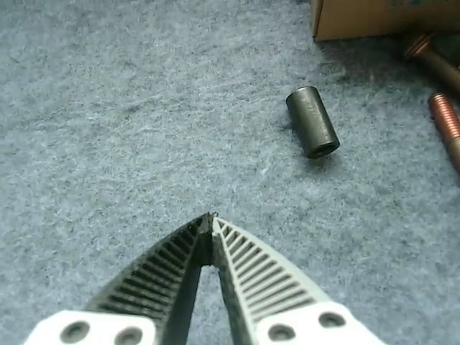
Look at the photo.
how far is it the loose sleeve at column 313, row 121 to the box at column 374, row 19
I need it in centimetres. Just the number. 6.7
Estimate depth: the loose sleeve at column 313, row 121. I need it in centimetres. Just the number. 16.3
What's the grasp width for the loose sleeve at column 313, row 121 (centimetres)? Just the number. 1.8
